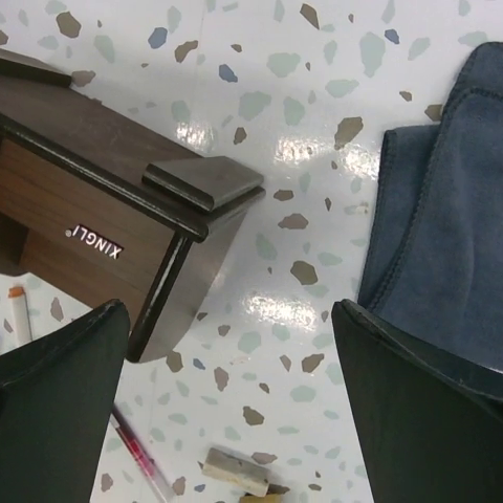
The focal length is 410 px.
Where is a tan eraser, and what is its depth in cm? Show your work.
Location: (222, 466)
Edge pixels: (205, 460), (268, 485)
Size in pixels = sqrt((268 - 205)^2 + (485 - 460)^2) = 68 px
Actual size: about 5.4 cm
Distance from the camera = focal length * actual size / size in pixels = 410 * 5.4 / 68 = 32.6 cm
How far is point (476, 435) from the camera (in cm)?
6.2
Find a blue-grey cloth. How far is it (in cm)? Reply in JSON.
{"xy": [462, 267], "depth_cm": 26.6}
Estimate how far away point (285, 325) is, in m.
0.315
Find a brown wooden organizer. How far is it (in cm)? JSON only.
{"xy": [52, 162], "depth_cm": 17.2}
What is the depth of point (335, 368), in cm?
31.4
